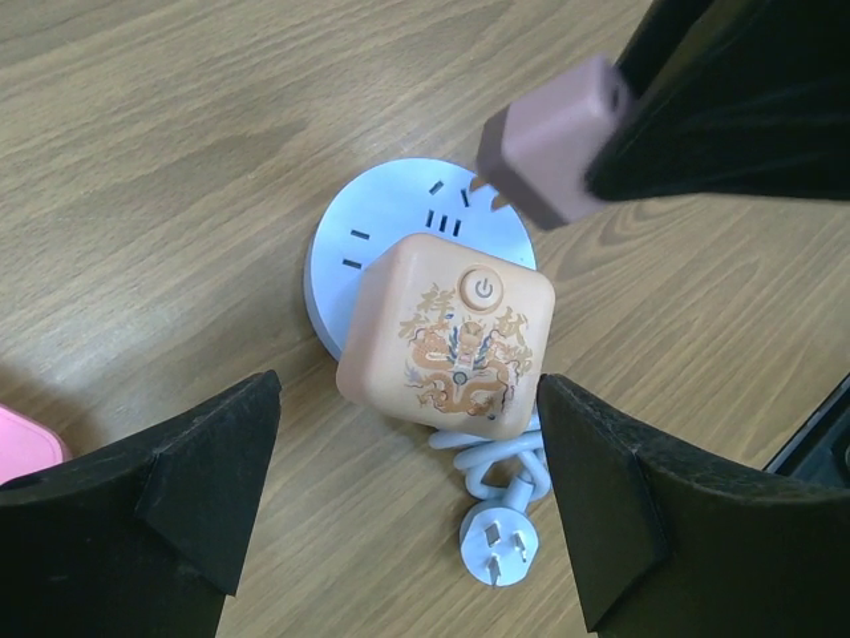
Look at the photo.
To line up with the gripper, the small pink two-slot plug seen at (31,448) should be shifted sideways, as seen in the image, to the right.
Carrying the power button seen at (482,291) to the small pink two-slot plug seen at (31,448) means a horizontal move to the left in the frame.
the on-screen vertical direction for getting the power button seen at (482,291) to the small pink two-slot plug seen at (31,448) is down
